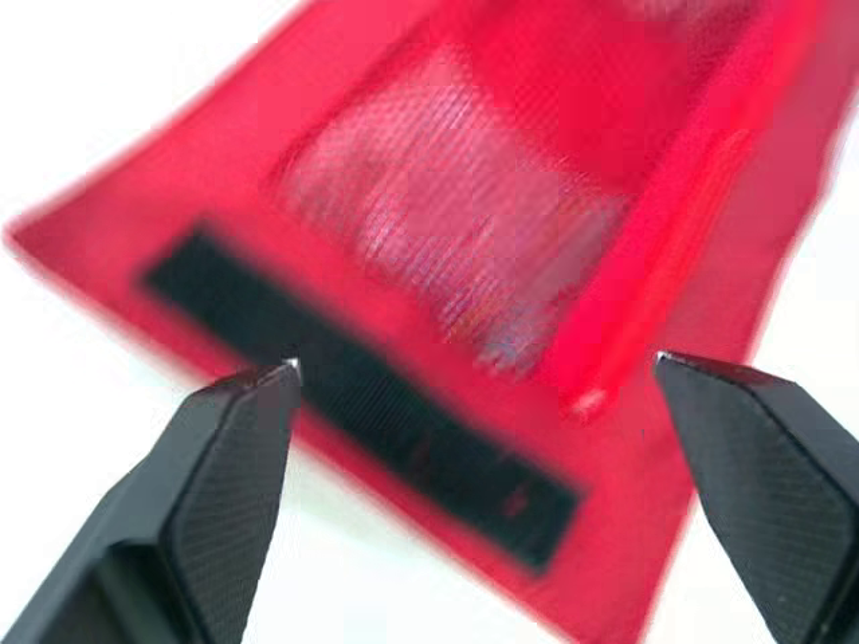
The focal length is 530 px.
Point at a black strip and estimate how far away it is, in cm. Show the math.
Location: (487, 486)
Opposite edges: (168, 258), (561, 537)
Span in pixels = sqrt((561 - 168)^2 + (537 - 258)^2) = 482 px
True span: about 12.0 cm
Distance = focal length * true span / span in pixels = 530 * 12.0 / 482 = 13.2 cm
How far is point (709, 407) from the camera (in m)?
0.084
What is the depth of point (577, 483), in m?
0.125
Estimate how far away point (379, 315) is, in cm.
13.5
